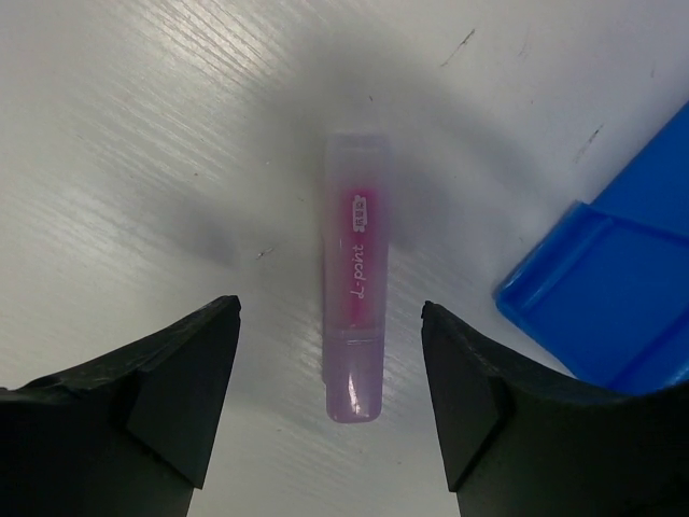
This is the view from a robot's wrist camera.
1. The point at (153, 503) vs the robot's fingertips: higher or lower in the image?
lower
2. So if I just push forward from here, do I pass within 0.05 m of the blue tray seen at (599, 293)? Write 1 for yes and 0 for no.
0
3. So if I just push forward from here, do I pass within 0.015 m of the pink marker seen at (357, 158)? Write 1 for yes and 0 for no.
0
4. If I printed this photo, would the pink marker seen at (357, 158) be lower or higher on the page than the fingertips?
higher
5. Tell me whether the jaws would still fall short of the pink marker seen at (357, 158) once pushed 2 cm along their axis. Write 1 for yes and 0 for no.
1
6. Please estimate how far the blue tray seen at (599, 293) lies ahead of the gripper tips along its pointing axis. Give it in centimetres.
0.6 cm
